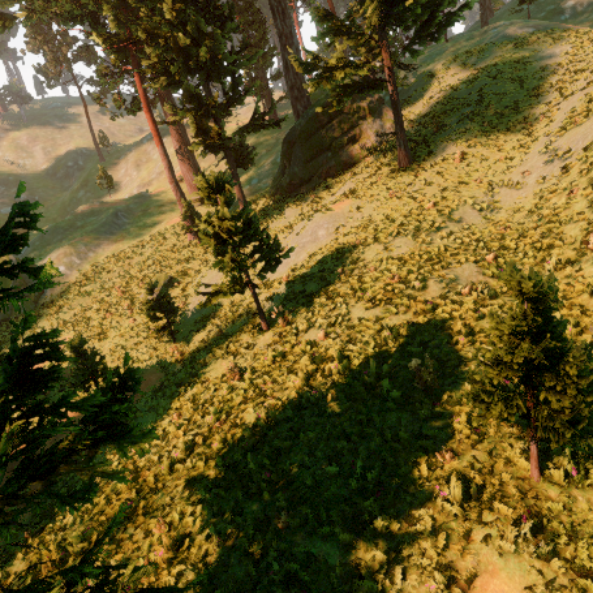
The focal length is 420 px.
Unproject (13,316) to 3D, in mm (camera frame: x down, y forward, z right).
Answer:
(1268, 32587, -20719)

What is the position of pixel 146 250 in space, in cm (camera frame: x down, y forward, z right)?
(-385, 3460, -1201)

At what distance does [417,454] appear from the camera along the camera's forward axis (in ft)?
25.8

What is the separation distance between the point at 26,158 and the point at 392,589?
82.8 metres

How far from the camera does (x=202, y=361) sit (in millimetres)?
17334

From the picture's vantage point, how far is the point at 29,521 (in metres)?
14.8

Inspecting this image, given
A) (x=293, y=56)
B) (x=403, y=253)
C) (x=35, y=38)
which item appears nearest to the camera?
(x=403, y=253)

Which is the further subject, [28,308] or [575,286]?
[28,308]

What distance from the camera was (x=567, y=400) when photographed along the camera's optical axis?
5.67 m

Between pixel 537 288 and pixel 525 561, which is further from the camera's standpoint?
pixel 525 561

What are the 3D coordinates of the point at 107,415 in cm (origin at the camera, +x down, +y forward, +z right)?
(194, 738, -312)

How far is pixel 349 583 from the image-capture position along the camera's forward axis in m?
6.88

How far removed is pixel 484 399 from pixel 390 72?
19.8 m

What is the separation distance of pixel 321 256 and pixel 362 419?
1123 centimetres

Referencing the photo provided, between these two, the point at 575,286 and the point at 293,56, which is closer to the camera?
the point at 575,286

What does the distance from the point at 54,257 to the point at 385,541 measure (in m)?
36.7

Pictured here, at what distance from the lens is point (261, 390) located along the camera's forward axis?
12.6m

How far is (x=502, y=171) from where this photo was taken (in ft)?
59.6

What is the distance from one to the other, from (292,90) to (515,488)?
30.4m

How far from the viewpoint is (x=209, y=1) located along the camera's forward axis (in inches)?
945

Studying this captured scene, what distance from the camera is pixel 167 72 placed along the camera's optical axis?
2592 cm

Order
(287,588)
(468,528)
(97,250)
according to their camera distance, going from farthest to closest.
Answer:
1. (97,250)
2. (287,588)
3. (468,528)

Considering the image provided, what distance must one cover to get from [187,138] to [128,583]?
40307 mm
